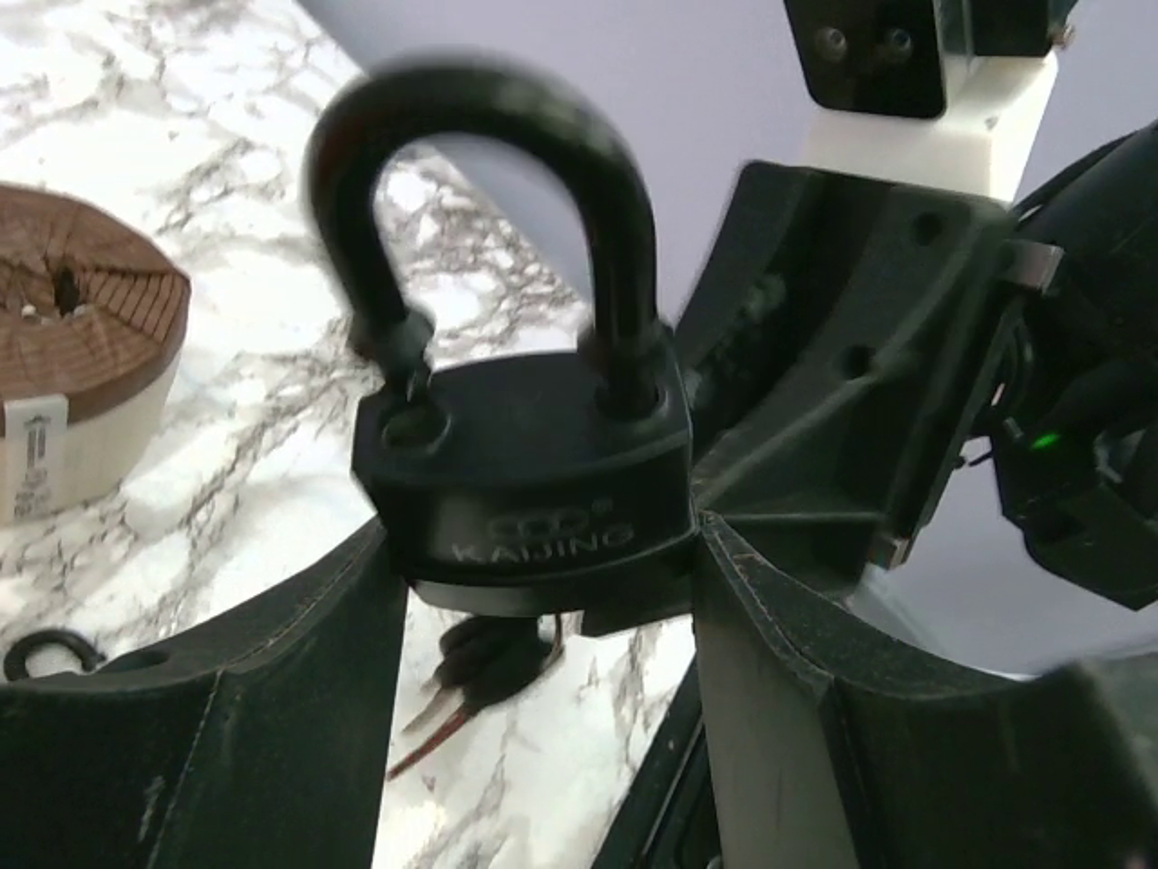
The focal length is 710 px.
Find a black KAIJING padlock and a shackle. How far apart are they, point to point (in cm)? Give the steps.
Black KAIJING padlock: at (525, 478), depth ≈ 11.2 cm
Shackle: at (503, 104), depth ≈ 7.1 cm
Gap in the image plane ≈ 4.0 cm
Depth gap = 11.2 - 7.1 = 4.1 cm
Total distance = √(gap in the image plane² + depth gap²) = √(4.0² + 4.1²) = 5.7 cm
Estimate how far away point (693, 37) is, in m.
0.551
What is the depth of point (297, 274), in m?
0.503
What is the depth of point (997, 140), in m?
0.168
